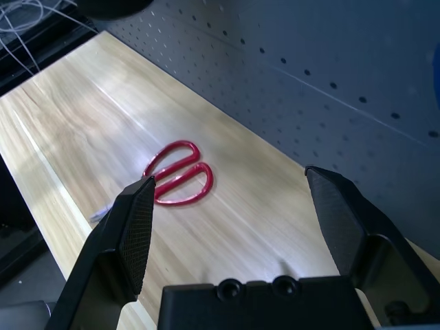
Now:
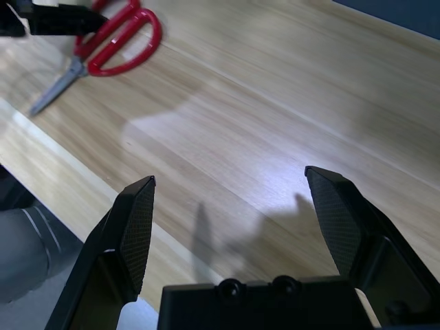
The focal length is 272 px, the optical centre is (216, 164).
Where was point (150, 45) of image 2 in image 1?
[203, 189]
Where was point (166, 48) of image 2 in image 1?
[214, 197]
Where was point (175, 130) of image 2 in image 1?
[209, 269]
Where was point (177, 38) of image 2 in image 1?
[224, 191]
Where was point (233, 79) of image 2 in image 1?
[263, 238]
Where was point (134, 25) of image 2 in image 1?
[193, 171]
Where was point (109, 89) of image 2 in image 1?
[161, 217]
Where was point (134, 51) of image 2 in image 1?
[188, 192]
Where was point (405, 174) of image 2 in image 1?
out of view
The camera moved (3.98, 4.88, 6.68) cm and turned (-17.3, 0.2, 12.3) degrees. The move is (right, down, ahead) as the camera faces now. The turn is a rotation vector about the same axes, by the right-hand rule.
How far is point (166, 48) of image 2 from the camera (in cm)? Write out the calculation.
Same point in image 1: (214, 197)
Lens distortion: small
Corrected for the turn = (214, 197) rotated by (17.3, -0.2, -12.3) degrees = (211, 115)
Shift in y = 115 - 48 = 67 px
Pixels from centre = 115 - 164 = -49 px
Depth = (focal length * move down - pixels from centre * move ahead) / shift = (272 * 4.88 - (-49) * 6.68) / 67 = (1327.36 - (-327.32)) / 67 = 1654.68 / 67 = 24.7 cm
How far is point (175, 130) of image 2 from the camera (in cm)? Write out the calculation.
Same point in image 1: (209, 269)
Lens distortion: small
Corrected for the turn = (209, 269) rotated by (17.3, -0.2, -12.3) degrees = (221, 182)
Shift in y = 182 - 130 = 52 px
Pixels from centre = 182 - 164 = 18 px
Depth = (focal length * move down - pixels from centre * move ahead) / shift = (272 * 4.88 - 18 * 6.68) / 52 = (1327.36 - 120.24) / 52 = 1207.12 / 52 = 23.2 cm
